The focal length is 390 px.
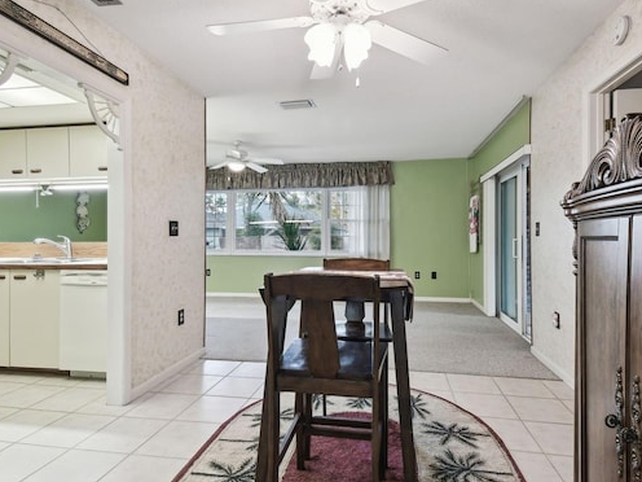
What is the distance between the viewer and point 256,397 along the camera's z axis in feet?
8.61

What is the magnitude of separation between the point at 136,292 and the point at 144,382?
63cm

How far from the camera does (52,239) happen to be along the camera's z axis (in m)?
3.99

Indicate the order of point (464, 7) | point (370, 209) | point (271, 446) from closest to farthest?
point (271, 446)
point (464, 7)
point (370, 209)

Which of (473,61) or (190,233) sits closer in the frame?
(473,61)

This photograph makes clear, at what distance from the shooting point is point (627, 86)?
2.78 meters

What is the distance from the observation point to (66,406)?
254 centimetres

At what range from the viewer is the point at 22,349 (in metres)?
3.08

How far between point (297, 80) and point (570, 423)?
10.0 feet

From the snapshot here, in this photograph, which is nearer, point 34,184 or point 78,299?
point 78,299

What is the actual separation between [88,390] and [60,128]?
7.34ft

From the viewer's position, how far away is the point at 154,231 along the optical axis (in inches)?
114

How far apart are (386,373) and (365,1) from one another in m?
1.62

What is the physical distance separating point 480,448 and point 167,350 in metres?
2.26

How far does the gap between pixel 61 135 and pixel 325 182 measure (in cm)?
398

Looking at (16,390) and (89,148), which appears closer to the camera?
(16,390)

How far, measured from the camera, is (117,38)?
8.28 ft

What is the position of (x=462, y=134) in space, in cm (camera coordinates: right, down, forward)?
(181, -135, 492)

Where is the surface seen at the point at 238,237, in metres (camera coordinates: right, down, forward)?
(-1.47, -0.06, 7.17)

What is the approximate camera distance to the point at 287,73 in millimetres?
3110

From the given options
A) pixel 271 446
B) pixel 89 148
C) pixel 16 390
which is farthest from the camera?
pixel 89 148

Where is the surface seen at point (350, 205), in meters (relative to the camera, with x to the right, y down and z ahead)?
(0.52, -0.62, 6.80)

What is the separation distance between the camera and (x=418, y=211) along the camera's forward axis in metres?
6.55
